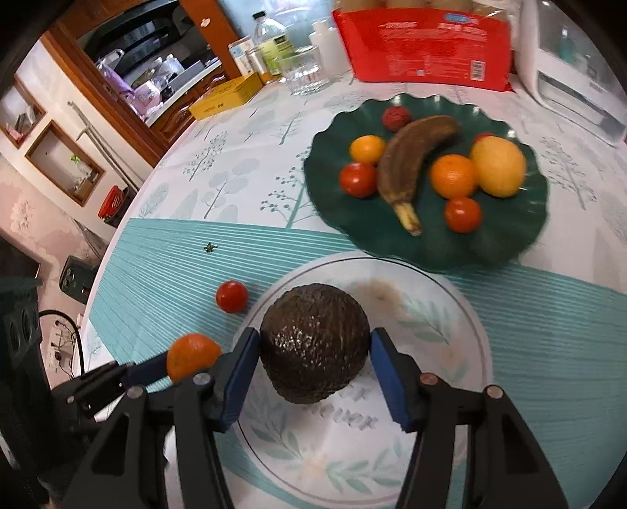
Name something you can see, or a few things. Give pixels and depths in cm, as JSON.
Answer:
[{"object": "dark avocado", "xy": [315, 344], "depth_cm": 10.5}, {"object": "white printed plate", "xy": [450, 313], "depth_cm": 14.7}]

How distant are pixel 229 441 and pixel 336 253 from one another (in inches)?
7.34

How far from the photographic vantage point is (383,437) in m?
0.127

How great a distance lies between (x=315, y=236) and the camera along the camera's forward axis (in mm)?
210

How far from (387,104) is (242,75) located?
1.579 ft

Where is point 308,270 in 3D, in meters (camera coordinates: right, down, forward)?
(-0.005, 0.001, 0.198)

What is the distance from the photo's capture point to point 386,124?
22.4cm

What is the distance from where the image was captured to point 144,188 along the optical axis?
42.2 centimetres

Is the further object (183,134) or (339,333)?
(183,134)

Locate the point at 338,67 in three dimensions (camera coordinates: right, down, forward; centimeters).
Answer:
(4.8, -40.7, 35.2)

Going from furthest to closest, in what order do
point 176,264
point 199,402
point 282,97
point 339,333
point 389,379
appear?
point 282,97
point 176,264
point 339,333
point 389,379
point 199,402

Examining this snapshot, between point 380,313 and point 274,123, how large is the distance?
1.081ft

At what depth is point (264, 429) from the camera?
0.499 ft

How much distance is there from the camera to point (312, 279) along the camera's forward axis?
0.193m

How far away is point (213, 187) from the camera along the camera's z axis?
0.983 feet

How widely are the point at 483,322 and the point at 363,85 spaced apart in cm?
39.8

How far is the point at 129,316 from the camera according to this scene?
25.9 cm

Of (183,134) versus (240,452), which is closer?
(240,452)
